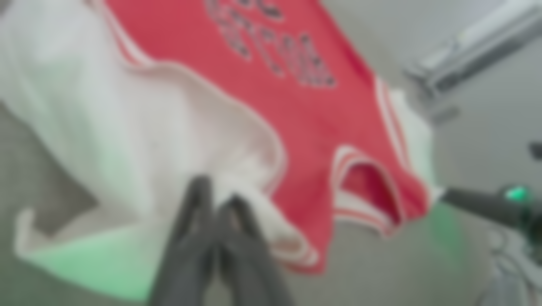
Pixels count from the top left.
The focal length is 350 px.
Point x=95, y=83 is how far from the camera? 5.6 inches
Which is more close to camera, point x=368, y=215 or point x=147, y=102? point x=147, y=102
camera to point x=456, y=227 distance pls 20.3 inches
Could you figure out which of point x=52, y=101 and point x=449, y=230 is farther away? point x=449, y=230
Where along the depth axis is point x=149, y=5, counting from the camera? 8.7 inches
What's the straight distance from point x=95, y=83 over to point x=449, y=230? 18.7 inches
